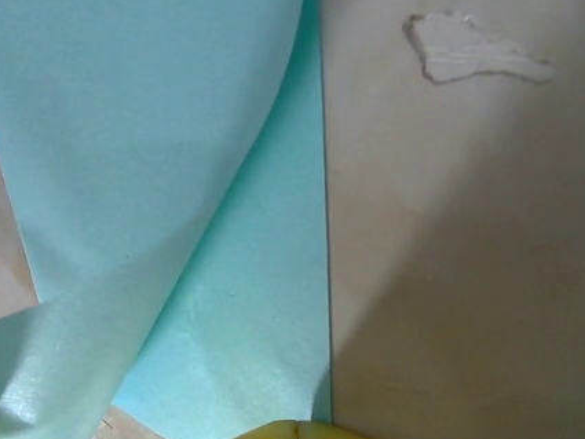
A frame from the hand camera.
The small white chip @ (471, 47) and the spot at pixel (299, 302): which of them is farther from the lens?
the spot at pixel (299, 302)
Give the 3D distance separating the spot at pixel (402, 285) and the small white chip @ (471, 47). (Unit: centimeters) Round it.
approximately 3cm
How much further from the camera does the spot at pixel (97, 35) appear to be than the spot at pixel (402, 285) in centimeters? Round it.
approximately 3cm
